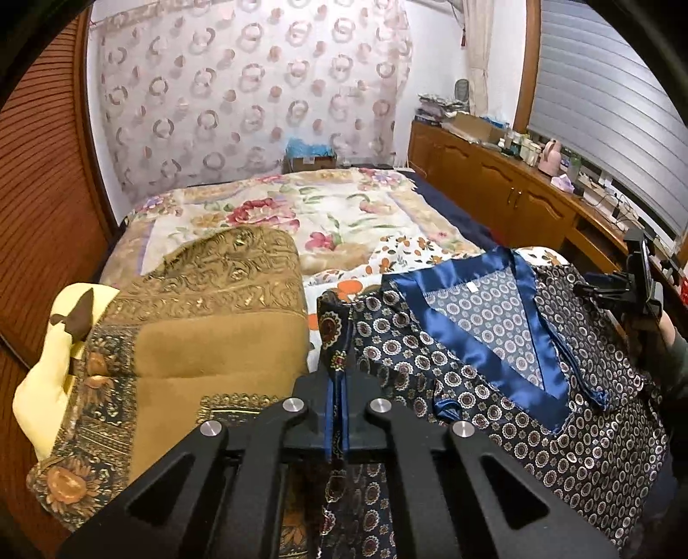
Q1. The point at x=418, y=81 or the bed at x=344, y=215: which one is nearer the camera?
A) the point at x=418, y=81
B) the bed at x=344, y=215
A1. B

Q2. Give me the range from the camera to the point at x=336, y=138.
A) 164.4 cm
B) 303.2 cm
C) 1031.7 cm
D) 559.3 cm
A2. A

Q3. Is the point at x=460, y=320 more remote from the camera than the point at x=356, y=187?
A) No
B) Yes
A3. A

Q4. Find which of the point at x=269, y=432 and the point at x=201, y=226 lies farther from the camera.
A) the point at x=269, y=432
B) the point at x=201, y=226
A4. B

Q5. The point at x=301, y=91 is how far from the camera?
A) 136.6 cm
B) 23.6 cm
C) 42.3 cm
D) 76.0 cm
A5. A

